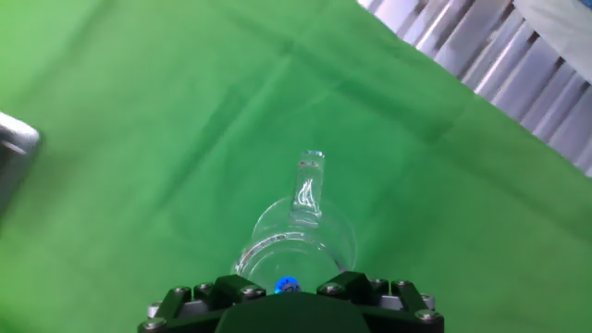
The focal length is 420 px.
Query: Estimate the real-world distance between pixel (495, 252) and pixel (444, 201). I need it in cm. Round it.
Result: 10
Query: Estimate the camera's range to pixel (315, 59). I need it in cm. Round it.
Result: 36
Query: For this image, determine the depth of pixel (119, 98). I need it in cm. Round it.
Result: 32
Query: Pixel (381, 30) is how far from the camera? I need it in cm. Round it.
Result: 37
Query: Is it pixel (16, 203) or pixel (444, 201) that's farther from the camera?
Result: pixel (444, 201)
Query: Which one's nearer, pixel (153, 19) or pixel (495, 252)?
Result: pixel (153, 19)
Query: Give me the direct distance from pixel (153, 19) to pixel (16, 203). I need it in cm. Round it.
Result: 17
